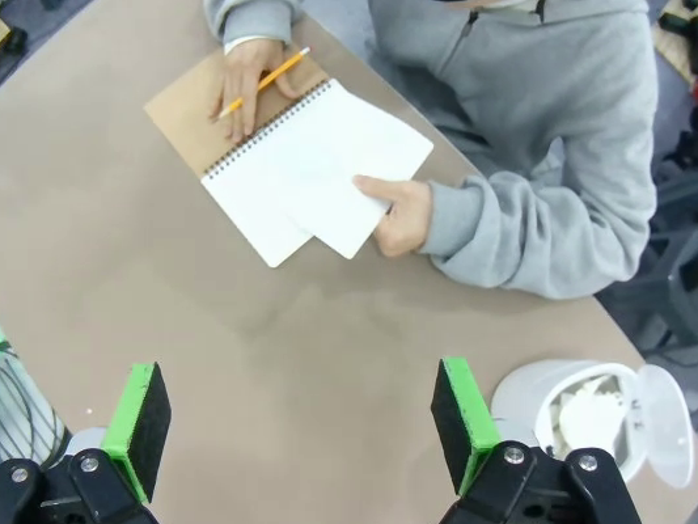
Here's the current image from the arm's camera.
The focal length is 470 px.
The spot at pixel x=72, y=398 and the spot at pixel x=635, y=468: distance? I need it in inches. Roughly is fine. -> About 25 in, straight-line.
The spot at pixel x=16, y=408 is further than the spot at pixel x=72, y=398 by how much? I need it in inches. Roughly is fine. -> The spot at pixel x=16, y=408 sits 5 in further back.
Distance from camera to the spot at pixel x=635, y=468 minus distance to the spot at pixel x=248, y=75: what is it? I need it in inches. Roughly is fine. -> Just about -5 in.
